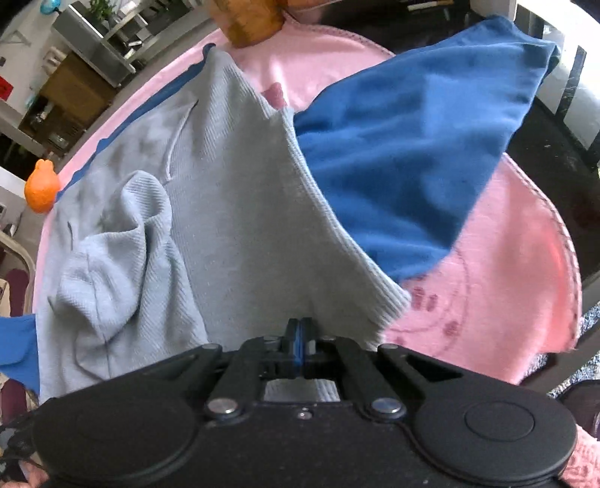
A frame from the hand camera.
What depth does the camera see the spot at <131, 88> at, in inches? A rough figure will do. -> 57
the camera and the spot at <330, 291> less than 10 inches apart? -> yes
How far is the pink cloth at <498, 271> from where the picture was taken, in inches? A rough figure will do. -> 5
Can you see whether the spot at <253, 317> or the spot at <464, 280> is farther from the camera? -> spot at <253, 317>
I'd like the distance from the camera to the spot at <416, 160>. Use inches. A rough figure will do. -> 6
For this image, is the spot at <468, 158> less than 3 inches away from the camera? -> no
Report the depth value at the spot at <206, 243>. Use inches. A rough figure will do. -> 8
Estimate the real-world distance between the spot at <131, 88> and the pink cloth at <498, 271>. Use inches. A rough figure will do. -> 89
